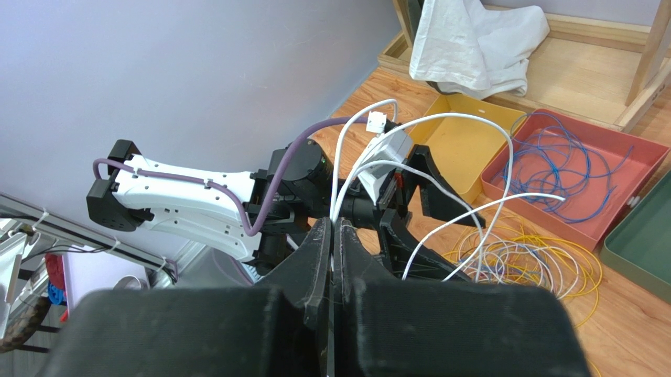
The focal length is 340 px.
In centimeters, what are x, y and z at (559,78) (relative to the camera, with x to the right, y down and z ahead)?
(46.9, -22.3, 68.6)

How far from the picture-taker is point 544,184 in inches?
23.70

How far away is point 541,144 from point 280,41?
0.60 meters

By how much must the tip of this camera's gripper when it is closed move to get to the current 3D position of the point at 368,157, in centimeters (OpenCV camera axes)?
(3.8, -4.6, 18.5)

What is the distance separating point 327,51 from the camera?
34.40 inches

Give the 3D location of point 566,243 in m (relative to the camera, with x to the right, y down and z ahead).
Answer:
(0.381, 0.091, 0.541)

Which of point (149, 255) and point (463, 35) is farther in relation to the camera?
point (149, 255)

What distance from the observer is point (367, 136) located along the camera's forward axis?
848mm

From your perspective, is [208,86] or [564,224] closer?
[564,224]

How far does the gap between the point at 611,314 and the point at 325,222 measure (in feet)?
1.82

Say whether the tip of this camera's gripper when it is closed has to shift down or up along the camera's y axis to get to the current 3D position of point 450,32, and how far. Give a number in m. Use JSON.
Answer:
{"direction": "up", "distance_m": 0.260}

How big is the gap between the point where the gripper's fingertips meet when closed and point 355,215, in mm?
244

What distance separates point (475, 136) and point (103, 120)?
0.77m

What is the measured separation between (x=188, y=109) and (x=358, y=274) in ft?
2.57

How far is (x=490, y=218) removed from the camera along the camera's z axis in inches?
24.27

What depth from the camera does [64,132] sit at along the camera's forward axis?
0.66m

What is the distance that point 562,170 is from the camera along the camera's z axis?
60.0cm

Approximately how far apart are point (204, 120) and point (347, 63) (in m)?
0.41

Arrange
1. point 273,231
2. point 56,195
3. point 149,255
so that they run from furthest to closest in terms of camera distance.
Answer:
1. point 149,255
2. point 56,195
3. point 273,231

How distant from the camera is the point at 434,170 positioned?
404 mm

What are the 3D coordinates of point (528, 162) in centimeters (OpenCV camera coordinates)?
(37.3, -4.7, 63.5)

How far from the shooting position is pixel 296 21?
0.79 meters

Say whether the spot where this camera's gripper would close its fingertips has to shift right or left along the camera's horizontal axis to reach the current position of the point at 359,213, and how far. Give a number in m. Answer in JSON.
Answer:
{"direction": "right", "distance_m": 0.033}

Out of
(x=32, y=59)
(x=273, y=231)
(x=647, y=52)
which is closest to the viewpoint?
(x=273, y=231)

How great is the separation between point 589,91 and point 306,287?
0.79 metres

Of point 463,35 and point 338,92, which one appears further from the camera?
point 338,92

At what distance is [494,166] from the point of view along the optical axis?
2.031 feet
